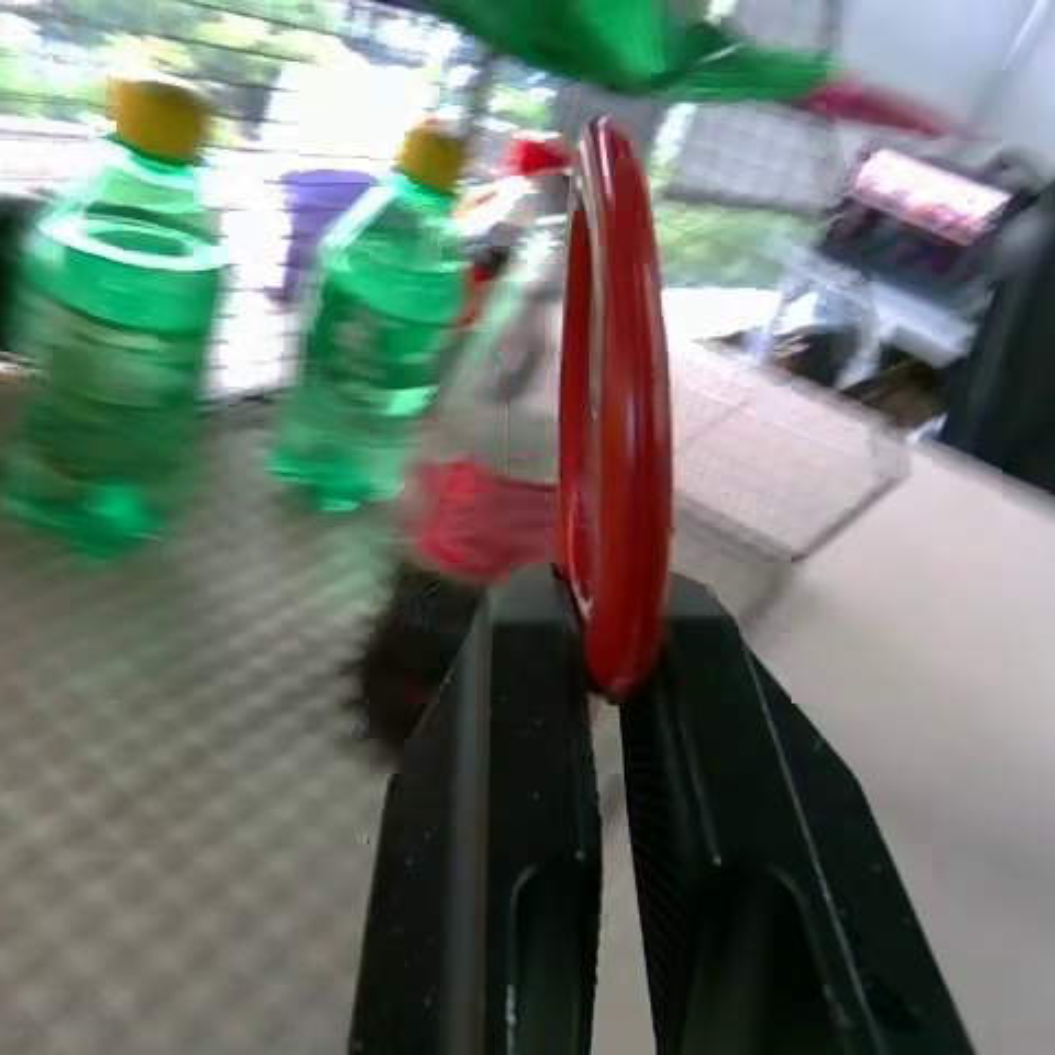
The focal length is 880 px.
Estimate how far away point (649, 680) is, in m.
0.07
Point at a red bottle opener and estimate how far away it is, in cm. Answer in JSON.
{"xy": [614, 420], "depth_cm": 6.6}
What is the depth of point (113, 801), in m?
0.23
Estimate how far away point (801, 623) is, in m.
0.42
